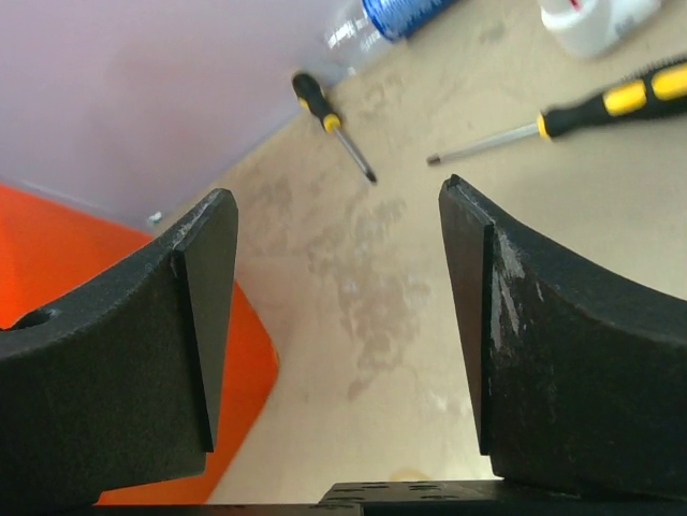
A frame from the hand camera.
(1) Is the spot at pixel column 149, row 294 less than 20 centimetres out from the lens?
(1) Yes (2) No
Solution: (1) Yes
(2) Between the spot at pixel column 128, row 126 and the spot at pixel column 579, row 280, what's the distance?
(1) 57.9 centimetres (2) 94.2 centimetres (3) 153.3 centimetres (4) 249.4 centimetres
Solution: (1) 57.9 centimetres
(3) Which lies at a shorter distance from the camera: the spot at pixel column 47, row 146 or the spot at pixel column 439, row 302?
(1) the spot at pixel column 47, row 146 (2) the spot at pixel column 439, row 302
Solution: (2) the spot at pixel column 439, row 302
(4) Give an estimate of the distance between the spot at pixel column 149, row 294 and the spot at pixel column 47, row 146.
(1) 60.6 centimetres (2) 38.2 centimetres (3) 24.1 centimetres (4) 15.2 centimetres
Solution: (1) 60.6 centimetres
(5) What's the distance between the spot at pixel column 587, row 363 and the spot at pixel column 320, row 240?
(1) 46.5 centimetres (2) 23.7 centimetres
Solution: (1) 46.5 centimetres
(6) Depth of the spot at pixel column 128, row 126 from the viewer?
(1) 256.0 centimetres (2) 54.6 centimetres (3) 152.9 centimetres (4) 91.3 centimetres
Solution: (2) 54.6 centimetres
